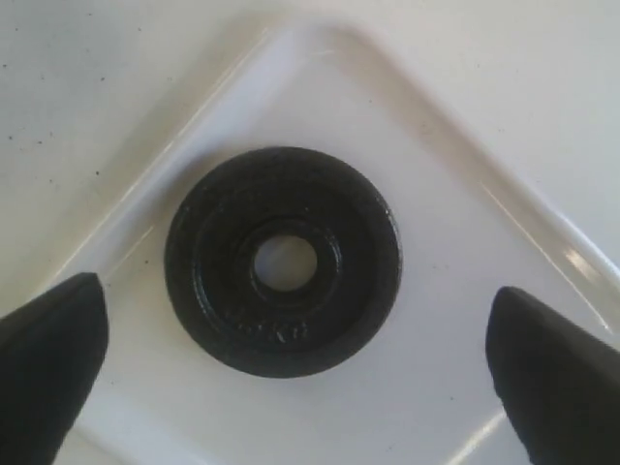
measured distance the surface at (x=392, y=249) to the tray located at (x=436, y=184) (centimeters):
3
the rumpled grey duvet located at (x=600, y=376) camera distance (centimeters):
not in frame
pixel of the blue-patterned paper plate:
not in the image
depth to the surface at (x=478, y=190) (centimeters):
19
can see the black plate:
yes
